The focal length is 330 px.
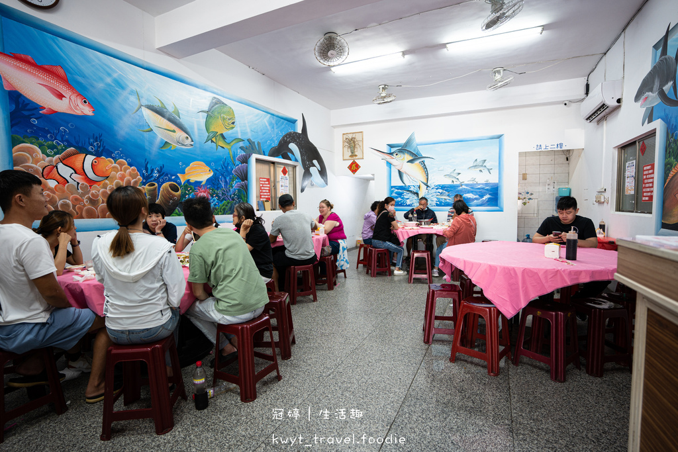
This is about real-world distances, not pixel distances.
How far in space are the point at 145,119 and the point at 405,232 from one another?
4.08 metres

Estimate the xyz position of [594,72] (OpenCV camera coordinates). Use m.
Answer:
(4.35, -2.61, 5.59)

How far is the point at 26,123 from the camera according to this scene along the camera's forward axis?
2.85m

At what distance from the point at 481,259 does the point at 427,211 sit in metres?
4.79

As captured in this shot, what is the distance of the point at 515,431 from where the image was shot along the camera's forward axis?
70.7 inches

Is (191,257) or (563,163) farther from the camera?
(563,163)

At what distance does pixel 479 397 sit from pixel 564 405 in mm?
487

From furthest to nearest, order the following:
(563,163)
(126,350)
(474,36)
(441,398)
(563,163), (474,36), (441,398), (126,350)

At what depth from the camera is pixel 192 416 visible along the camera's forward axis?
197 cm

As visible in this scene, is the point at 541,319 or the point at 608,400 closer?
the point at 608,400

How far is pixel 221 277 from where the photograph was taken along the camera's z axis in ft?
7.09

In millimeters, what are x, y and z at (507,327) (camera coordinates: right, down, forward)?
(1348, 816, 2627)

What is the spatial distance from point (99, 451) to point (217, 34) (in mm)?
3870

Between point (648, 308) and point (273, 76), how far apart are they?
5.91 metres

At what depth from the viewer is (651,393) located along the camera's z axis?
1.16 metres

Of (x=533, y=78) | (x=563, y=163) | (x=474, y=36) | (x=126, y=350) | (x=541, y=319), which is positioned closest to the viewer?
(x=126, y=350)

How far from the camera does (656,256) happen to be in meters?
1.05

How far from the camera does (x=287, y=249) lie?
4.12 meters

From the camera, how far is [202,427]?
1.87 meters

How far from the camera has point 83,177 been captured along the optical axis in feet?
10.7

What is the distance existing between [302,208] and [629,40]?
5.54 metres

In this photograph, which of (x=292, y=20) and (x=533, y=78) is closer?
(x=292, y=20)

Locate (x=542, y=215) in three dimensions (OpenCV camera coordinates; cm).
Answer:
(453, -24, 731)
